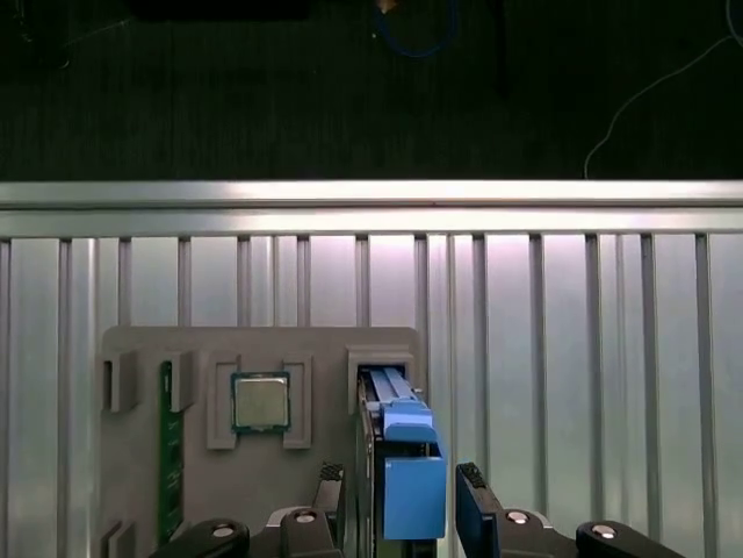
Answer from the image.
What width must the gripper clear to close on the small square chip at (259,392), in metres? Maybe 0.034 metres.
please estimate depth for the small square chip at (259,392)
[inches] About 11.1 inches.
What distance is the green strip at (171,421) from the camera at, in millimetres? Approximately 276 millimetres.
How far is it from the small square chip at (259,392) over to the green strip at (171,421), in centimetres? The distance is about 5.5 centimetres.
